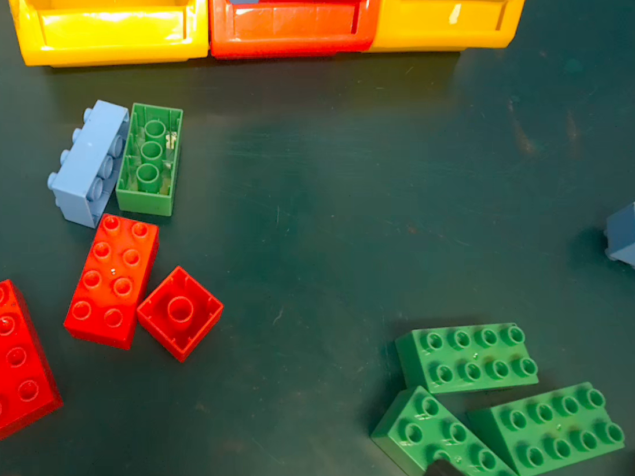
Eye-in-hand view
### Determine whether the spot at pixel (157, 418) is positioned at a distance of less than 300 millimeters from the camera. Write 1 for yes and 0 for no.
1

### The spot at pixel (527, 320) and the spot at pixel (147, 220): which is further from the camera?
the spot at pixel (527, 320)

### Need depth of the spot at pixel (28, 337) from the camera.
around 153 millimeters

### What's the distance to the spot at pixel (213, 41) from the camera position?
around 253 millimeters

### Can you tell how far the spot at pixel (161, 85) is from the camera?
around 266 millimeters

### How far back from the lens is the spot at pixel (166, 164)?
around 224 millimeters

